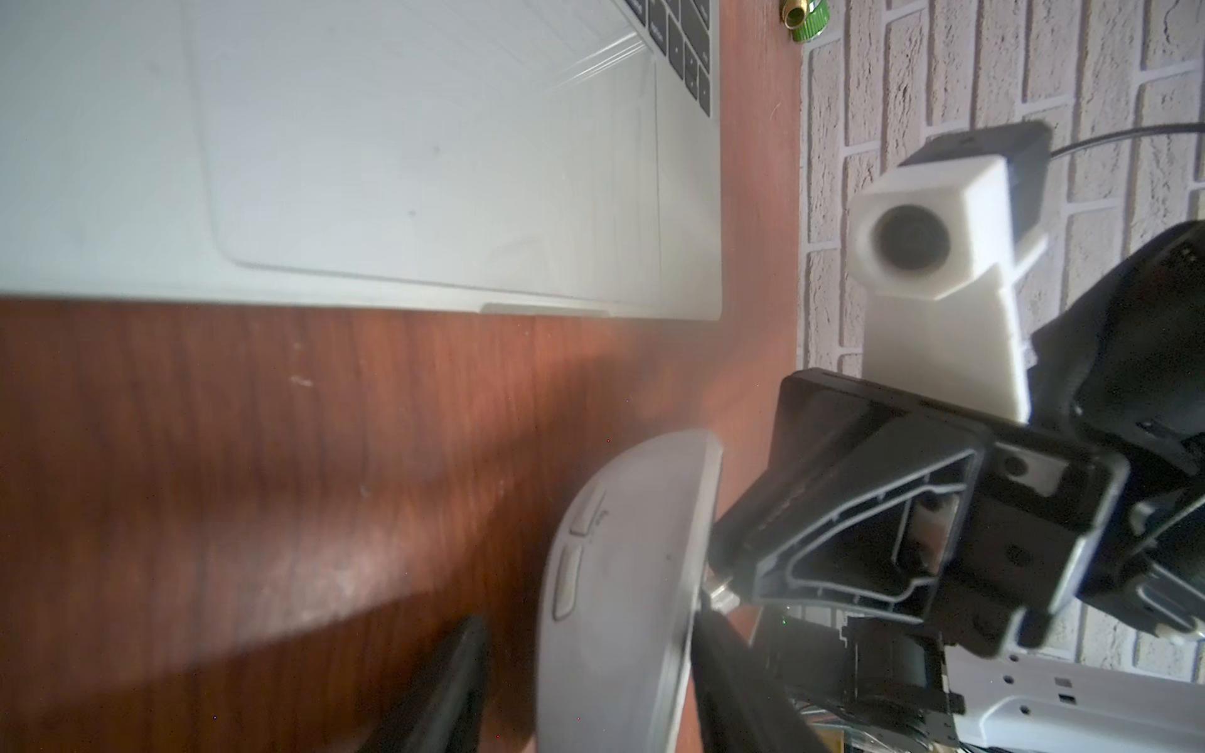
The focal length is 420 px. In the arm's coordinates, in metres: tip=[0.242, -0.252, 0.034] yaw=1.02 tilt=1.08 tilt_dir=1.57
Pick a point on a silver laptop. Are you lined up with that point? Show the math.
Silver laptop: pixel (471, 155)
Spot straight below the gripper: (594, 627)
Error right in the image: about -0.021 m
Error up in the image: about 0.095 m
Image right, in the arm's axes = (cos(yaw), sin(yaw)) = (cos(1.02), sin(1.02)) = (0.523, 0.852)
Image up, in the arm's axes = (-sin(yaw), cos(yaw)) = (-0.852, 0.523)
Move = error right * image right + error up * image up = -0.021 * (0.523, 0.852) + 0.095 * (-0.852, 0.523) = (-0.092, 0.032) m
Goal = tip + move = (0.242, -0.252) + (-0.092, 0.032) = (0.150, -0.220) m
Length of the move = sqrt((-0.092)^2 + 0.032^2) = 0.097 m
Lined up (within 0.02 m)? 0.097 >= 0.02, so no
